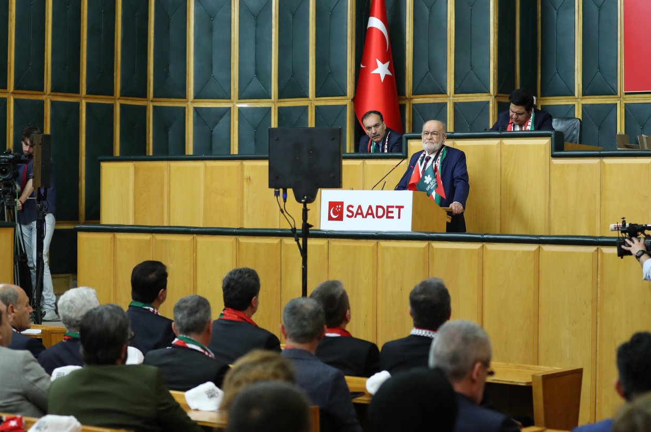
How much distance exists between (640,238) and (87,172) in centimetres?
727

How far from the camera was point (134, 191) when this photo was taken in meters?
10.1

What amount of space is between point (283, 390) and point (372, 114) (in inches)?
293

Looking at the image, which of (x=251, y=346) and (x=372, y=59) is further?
(x=372, y=59)

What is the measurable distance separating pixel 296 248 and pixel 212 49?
5.42 meters

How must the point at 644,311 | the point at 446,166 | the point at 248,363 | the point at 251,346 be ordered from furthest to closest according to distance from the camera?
the point at 446,166, the point at 644,311, the point at 251,346, the point at 248,363

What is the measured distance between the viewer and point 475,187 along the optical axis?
8696 mm

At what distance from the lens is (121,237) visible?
8.50 m

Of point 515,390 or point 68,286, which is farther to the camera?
point 68,286

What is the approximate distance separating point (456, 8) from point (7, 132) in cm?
486

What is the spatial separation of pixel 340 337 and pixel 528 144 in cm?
383

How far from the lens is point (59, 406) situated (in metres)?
3.81

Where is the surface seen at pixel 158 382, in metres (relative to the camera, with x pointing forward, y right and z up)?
(3.68, -0.57, -0.57)

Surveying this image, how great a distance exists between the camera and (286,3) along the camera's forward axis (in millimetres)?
12025

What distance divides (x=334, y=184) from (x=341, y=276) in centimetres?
73

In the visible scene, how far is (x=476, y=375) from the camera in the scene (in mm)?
3128

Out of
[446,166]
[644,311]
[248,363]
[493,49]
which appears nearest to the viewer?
[248,363]

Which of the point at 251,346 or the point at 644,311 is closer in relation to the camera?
the point at 251,346

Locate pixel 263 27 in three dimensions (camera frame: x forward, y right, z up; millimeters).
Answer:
(12157, -700, 2121)

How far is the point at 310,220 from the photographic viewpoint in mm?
9386

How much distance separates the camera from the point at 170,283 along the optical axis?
816cm

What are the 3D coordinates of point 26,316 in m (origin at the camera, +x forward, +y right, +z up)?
(5.59, -1.55, -0.52)

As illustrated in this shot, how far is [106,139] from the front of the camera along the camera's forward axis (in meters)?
12.0
